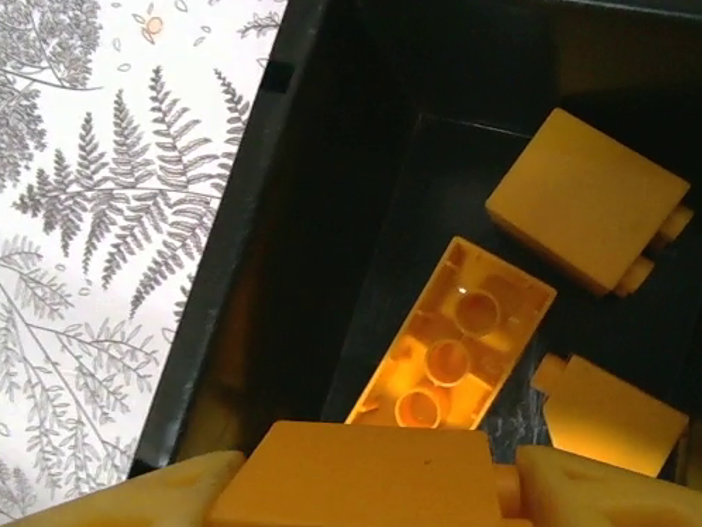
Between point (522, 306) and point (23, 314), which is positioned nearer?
point (522, 306)

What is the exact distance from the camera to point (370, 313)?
0.18 m

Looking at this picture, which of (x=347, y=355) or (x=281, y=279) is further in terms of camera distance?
(x=347, y=355)

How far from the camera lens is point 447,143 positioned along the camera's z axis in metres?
0.18

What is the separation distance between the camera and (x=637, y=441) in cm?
12.4

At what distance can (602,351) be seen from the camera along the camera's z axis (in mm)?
157

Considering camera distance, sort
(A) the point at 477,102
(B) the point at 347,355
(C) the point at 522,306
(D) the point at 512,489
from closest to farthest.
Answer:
(D) the point at 512,489 → (C) the point at 522,306 → (A) the point at 477,102 → (B) the point at 347,355

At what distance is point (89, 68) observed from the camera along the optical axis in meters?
0.24

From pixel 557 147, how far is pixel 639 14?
4.5cm

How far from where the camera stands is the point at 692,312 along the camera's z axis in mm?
150

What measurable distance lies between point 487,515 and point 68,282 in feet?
0.70

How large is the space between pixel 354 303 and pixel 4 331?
16.1cm

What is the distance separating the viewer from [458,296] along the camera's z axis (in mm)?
147

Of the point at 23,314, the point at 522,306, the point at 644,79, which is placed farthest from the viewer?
the point at 23,314

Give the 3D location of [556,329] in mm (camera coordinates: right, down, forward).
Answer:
(61, 20, 162)

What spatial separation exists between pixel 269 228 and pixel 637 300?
0.11 m

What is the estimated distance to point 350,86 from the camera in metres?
0.14

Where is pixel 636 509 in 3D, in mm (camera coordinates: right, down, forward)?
(37, 32, 69)

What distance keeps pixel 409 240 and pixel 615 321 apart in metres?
0.07

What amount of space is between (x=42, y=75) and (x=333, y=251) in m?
0.18

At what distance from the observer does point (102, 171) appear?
23.2cm

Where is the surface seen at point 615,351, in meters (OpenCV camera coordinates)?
(0.077, 0.026, 0.156)

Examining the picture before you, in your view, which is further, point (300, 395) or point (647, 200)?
point (300, 395)
